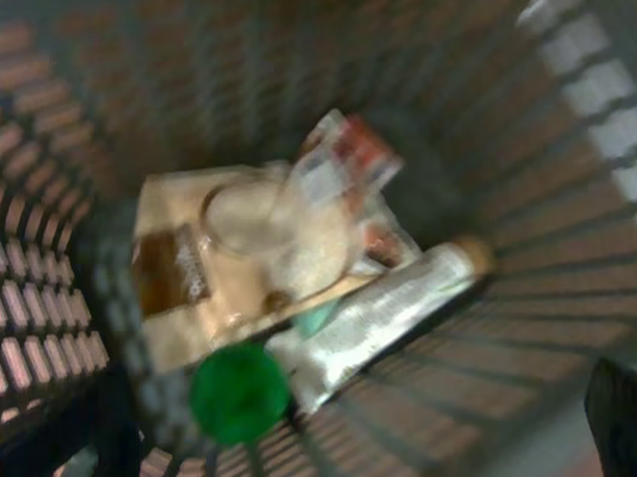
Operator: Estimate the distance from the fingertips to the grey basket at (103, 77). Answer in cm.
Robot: Approx. 25.1 centimeters
